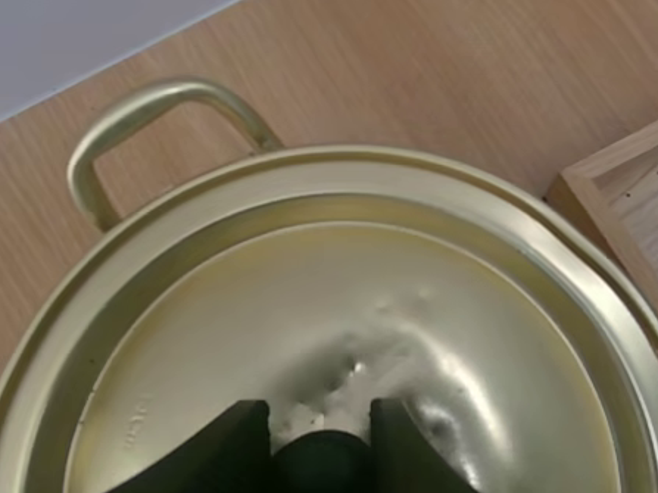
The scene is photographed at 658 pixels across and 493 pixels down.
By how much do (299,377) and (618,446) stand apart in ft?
0.257

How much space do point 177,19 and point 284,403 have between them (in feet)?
0.647

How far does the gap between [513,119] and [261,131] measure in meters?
0.119

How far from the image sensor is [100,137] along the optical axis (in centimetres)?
14.8

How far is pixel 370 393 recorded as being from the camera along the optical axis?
0.448 feet

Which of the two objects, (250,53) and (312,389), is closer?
(312,389)

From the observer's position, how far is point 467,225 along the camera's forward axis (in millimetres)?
144

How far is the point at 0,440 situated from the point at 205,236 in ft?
0.226

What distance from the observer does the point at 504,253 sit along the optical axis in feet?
0.463

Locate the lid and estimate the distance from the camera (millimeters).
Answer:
(489,373), 133 millimeters

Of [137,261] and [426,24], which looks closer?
[137,261]

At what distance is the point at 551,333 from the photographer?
13.7 cm

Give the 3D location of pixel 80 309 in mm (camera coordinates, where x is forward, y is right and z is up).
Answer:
(149, -62, -16)

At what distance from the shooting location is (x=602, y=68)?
232 millimetres

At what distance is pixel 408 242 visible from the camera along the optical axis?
0.482 ft

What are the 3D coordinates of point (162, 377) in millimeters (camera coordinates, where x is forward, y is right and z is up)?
(145, -41, -33)

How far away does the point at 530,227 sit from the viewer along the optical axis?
0.141 metres

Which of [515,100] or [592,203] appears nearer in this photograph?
[592,203]
